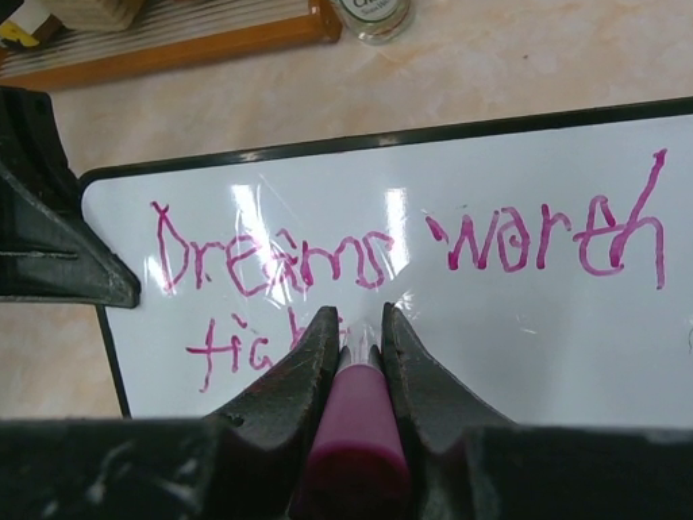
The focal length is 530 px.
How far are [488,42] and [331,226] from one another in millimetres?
246

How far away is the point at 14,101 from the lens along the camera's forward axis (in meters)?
0.267

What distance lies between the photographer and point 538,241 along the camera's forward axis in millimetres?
190

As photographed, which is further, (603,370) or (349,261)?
(349,261)

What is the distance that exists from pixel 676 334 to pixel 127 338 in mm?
249

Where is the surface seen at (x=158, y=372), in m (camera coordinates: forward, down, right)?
(0.277, 0.057, -0.095)

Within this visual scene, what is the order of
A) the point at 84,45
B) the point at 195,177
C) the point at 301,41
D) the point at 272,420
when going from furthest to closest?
1. the point at 84,45
2. the point at 301,41
3. the point at 195,177
4. the point at 272,420

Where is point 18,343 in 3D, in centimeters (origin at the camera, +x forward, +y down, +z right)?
(47.7, 7.3, -28.6)

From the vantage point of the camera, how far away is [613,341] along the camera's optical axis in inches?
7.45

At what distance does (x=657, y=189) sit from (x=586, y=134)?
1.18 inches

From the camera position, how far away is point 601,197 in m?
0.179

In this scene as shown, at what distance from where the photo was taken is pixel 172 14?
0.548 metres

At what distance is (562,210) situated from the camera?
0.184 m

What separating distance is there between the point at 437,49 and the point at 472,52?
1.15 inches

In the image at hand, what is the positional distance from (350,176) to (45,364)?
0.369 meters

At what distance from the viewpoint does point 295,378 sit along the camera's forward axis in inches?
3.83

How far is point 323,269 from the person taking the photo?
0.226m

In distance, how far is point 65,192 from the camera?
0.879 feet

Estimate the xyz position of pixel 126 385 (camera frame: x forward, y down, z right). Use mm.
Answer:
(287, 66, -116)

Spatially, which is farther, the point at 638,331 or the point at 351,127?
the point at 351,127

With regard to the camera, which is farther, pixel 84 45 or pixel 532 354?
pixel 84 45

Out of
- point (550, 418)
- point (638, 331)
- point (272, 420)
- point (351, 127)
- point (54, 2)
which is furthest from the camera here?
point (54, 2)

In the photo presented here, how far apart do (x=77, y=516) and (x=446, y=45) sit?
0.418 meters
